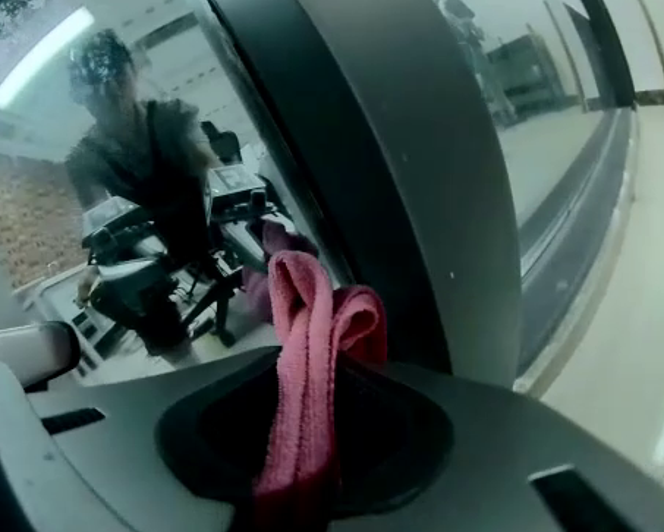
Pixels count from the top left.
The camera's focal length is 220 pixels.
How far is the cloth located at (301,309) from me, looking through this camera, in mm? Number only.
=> 105
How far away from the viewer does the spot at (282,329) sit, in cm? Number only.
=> 10.6
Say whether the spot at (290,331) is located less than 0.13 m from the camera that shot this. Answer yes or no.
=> Yes.
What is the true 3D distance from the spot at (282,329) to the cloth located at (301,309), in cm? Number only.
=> 1.4
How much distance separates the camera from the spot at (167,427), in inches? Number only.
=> 1.5
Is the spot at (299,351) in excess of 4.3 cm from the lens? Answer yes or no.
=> Yes.
